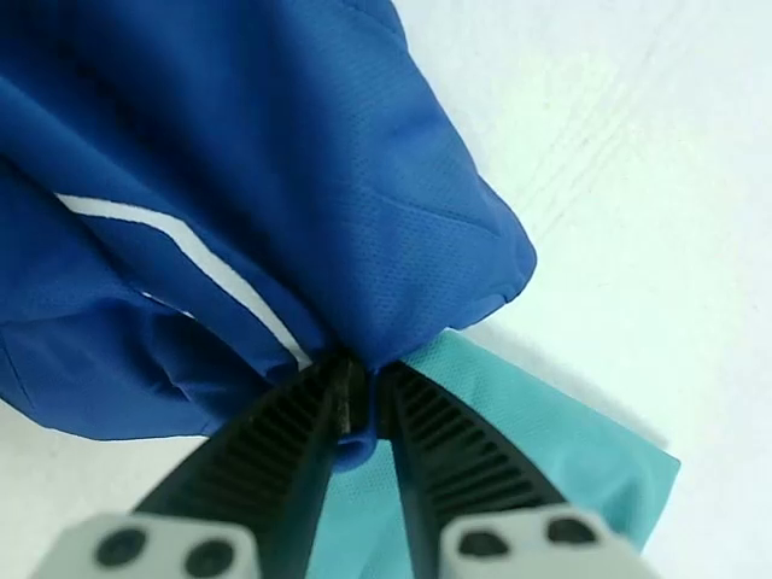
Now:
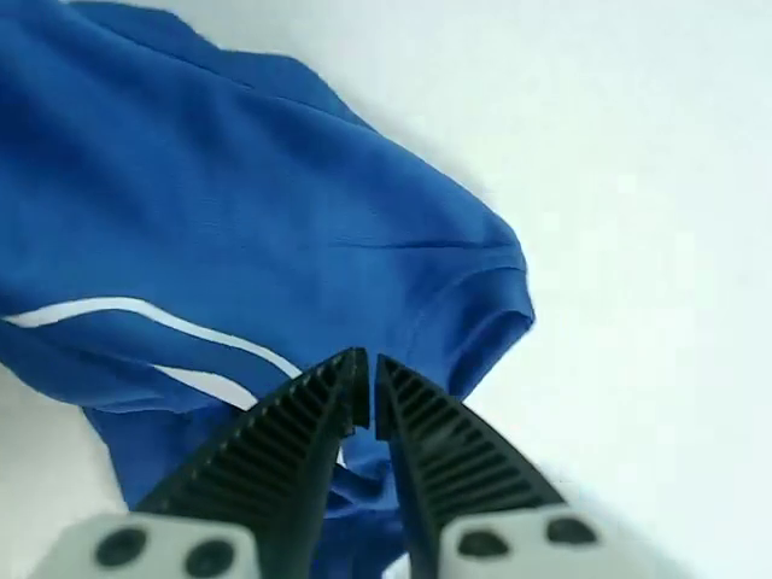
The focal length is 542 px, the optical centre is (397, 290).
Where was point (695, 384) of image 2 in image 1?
[602, 185]
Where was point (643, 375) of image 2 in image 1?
[538, 178]
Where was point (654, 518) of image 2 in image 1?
[563, 341]
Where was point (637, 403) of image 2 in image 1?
[534, 211]
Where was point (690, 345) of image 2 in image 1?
[593, 138]
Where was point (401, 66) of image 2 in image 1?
out of view
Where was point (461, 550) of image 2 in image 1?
on the gripper
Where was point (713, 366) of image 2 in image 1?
[623, 162]
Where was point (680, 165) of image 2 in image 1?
out of view
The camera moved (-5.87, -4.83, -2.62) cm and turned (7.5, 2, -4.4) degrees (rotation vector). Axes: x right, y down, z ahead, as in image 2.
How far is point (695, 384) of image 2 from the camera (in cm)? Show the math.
Same point in image 1: (602, 185)
Lens distortion: small
Corrected for the turn = (602, 185) rotated by (-7.5, -2, 4.4) degrees = (582, 273)
Parallax in x = 582 − 695 = -113 px
Pixels from centre = 582 − 397 = 185 px
Depth = (focal length × move right − pixels from centre × move ahead) / parallax = (542 × (-5.87) − 185 × (-2.62)) / (-113) = (-3181.54 − (-484.7)) / (-113) = -2696.84 / (-113) = 23.9 cm
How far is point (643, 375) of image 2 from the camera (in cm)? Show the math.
Same point in image 1: (538, 178)
Lens distortion: small
Corrected for the turn = (538, 178) rotated by (-7.5, -2, 4.4) degrees = (521, 261)
Parallax in x = 521 − 643 = -122 px
Pixels from centre = 521 − 397 = 124 px
Depth = (focal length × move right − pixels from centre × move ahead) / parallax = (542 × (-5.87) − 124 × (-2.62)) / (-122) = (-3181.54 − (-324.88)) / (-122) = -2856.66 / (-122) = 23.4 cm
